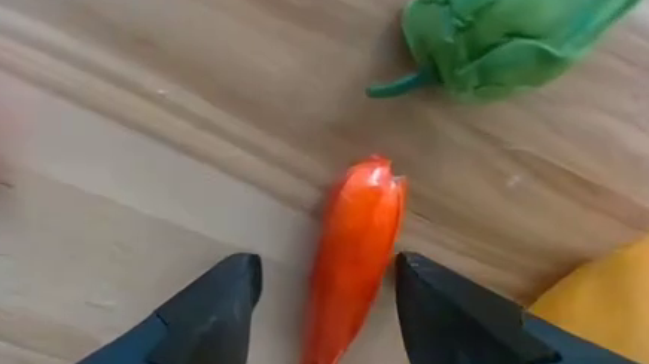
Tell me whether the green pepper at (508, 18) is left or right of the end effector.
right
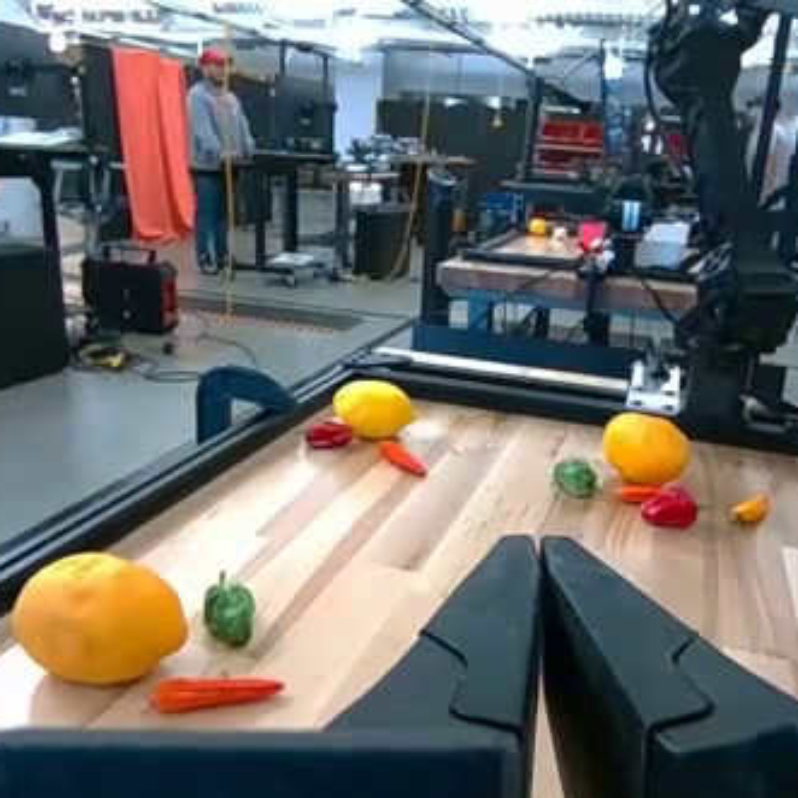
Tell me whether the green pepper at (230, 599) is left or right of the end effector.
left
